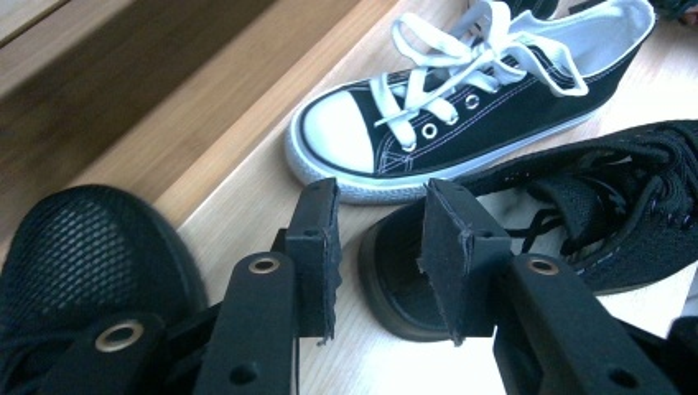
Looking at pixel (672, 195) and pixel (366, 60), the one further back is pixel (366, 60).
For pixel (144, 165) versus pixel (657, 139), the deeper object is pixel (144, 165).
Checking pixel (168, 88) against pixel (369, 241), the farther from the camera turns out to be pixel (168, 88).
Relative to the camera, pixel (542, 101) sits at a depth of 22.8 cm.
